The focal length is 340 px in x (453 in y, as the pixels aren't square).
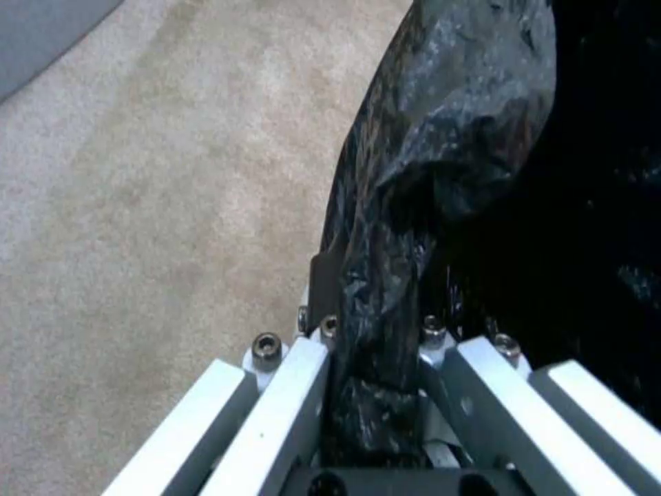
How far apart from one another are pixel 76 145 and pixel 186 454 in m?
0.545

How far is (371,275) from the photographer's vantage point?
0.090 m

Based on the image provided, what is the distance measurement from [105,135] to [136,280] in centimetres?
19.5

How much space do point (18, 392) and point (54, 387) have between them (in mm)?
29

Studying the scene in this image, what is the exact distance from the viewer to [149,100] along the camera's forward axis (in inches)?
21.62

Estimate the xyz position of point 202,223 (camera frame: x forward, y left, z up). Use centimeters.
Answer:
(48.4, 18.5, 2.6)

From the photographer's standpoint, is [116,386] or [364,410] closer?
[364,410]

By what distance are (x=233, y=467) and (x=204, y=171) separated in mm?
510

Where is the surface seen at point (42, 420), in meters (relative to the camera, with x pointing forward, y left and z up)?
(0.332, 0.288, -0.129)

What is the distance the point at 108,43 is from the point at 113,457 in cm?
50.8

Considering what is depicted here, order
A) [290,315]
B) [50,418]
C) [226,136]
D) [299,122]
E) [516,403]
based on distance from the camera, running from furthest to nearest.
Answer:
[299,122] → [226,136] → [290,315] → [50,418] → [516,403]

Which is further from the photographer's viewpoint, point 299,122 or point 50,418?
point 299,122

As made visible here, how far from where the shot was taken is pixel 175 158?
517mm

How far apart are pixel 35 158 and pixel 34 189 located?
41 mm

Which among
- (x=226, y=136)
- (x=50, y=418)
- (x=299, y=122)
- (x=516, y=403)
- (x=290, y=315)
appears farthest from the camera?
(x=299, y=122)

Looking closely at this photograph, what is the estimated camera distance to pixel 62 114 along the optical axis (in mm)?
487

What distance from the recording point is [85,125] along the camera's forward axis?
1.611 feet

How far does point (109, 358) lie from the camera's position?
37.4 centimetres

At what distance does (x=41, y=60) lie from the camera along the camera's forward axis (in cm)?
49.9

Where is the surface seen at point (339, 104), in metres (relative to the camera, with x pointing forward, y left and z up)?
(0.705, -0.016, 0.224)

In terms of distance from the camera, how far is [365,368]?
0.087m

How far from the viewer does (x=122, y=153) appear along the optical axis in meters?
0.491
